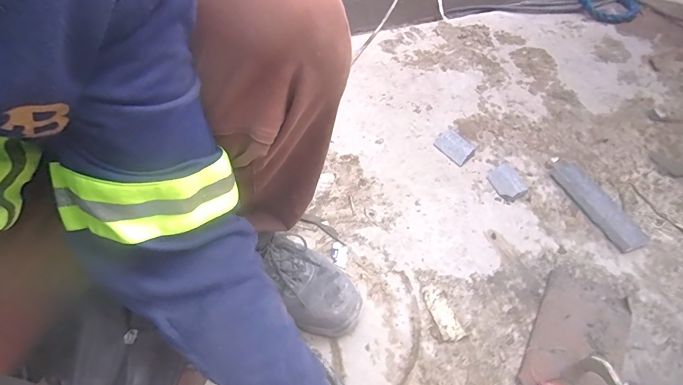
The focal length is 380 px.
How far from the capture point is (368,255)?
66.8cm

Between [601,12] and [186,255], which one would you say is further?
[601,12]

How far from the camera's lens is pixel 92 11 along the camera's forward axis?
17.5cm

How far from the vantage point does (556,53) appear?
40.14 inches

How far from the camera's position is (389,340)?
0.58m

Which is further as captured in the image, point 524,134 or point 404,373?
point 524,134

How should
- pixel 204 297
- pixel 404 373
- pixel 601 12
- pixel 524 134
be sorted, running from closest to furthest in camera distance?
pixel 204 297
pixel 404 373
pixel 524 134
pixel 601 12

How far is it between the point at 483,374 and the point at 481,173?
15.18 inches

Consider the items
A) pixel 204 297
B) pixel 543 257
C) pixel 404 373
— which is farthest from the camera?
pixel 543 257

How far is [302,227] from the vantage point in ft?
2.31

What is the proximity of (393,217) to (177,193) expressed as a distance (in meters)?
0.50

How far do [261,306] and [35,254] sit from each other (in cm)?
20.8

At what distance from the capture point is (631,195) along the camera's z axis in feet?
2.35

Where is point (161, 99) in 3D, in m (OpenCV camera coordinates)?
(-0.108, -0.056, 0.226)

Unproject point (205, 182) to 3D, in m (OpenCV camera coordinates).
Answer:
(-0.098, -0.007, 0.272)

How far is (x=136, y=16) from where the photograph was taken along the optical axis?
0.615 ft

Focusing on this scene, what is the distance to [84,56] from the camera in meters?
0.19

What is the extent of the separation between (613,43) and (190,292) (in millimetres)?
1233

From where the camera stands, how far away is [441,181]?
0.76 m

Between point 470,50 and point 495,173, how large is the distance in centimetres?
45.3

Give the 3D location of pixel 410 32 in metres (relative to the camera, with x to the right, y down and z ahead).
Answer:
(0.202, -0.465, 1.096)

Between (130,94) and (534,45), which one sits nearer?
(130,94)

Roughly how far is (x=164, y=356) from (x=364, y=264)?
1.146ft
